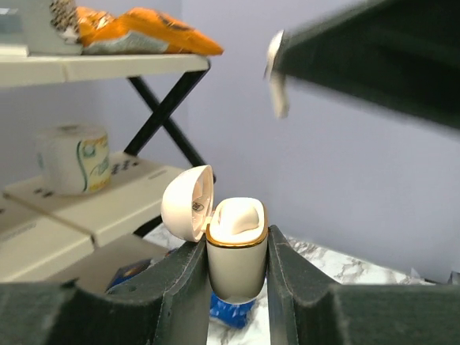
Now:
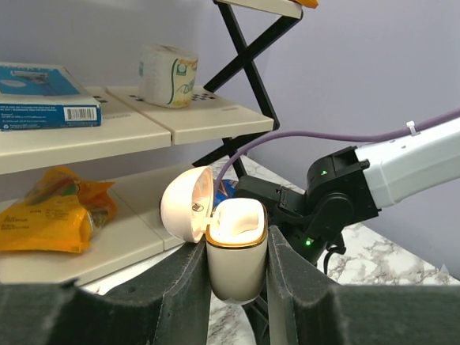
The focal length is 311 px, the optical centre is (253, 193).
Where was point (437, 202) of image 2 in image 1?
[391, 210]
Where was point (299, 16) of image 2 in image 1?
[206, 66]
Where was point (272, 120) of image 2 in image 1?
hidden
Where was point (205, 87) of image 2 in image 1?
[126, 151]
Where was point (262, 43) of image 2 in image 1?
[176, 98]
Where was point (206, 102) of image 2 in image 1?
[129, 172]
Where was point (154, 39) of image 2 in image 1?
[52, 115]
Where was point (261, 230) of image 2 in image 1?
moved
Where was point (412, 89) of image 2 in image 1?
[338, 107]
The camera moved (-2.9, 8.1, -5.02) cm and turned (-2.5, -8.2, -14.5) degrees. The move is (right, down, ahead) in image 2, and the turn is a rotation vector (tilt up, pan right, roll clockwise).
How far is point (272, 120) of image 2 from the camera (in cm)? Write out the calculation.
Match in image 1: hidden, so can't triangulate
Depth by eye ≈ 61.4 cm
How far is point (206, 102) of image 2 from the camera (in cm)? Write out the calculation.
Match in image 1: (129, 172)
Lens distortion: small
With the camera's turn undone = (129, 172) rotated by (2.5, 8.2, 14.5) degrees = (187, 136)
Parallax in y = 136 − 102 = 34 px
Pixels from centre = 136 − 193 = -57 px
Depth = (focal length × move down − pixels from centre × move ahead) / parallax = (311 × 8.1 − (-57) × (-5.02)) / 34 = (2519.1 − 286.14) / 34 = 2232.96 / 34 = 65.7 cm
